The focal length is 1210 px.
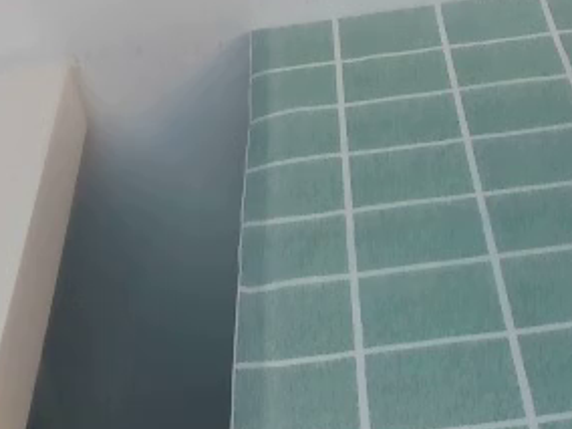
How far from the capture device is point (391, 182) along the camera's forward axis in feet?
1.612

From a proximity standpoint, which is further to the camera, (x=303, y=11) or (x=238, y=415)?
(x=303, y=11)

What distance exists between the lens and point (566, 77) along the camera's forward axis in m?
0.537

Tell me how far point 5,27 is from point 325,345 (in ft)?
0.982

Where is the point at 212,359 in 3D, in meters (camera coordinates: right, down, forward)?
(-0.046, 0.090, 0.756)

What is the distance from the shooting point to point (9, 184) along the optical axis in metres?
0.545

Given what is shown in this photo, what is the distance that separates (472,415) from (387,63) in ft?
0.811

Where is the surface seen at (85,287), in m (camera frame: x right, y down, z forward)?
(-0.117, 0.043, 0.726)

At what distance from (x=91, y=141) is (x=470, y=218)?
27.4cm

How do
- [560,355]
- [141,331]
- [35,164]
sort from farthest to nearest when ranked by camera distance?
[141,331]
[35,164]
[560,355]

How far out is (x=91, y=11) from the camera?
62.5 cm

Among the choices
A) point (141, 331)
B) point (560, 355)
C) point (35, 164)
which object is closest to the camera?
point (560, 355)

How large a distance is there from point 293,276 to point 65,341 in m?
0.334

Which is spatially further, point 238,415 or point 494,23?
point 494,23

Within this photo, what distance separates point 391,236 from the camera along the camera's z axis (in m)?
0.459

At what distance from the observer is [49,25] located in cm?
63.1

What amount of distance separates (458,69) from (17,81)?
221 mm

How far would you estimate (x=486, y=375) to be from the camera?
0.385 metres

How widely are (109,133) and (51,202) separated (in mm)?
123

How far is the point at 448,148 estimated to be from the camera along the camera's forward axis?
50.6cm

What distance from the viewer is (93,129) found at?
665mm

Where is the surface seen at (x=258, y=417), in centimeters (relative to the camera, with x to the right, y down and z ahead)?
(-0.9, 6.5, 38.7)

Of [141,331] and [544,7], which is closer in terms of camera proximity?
[544,7]
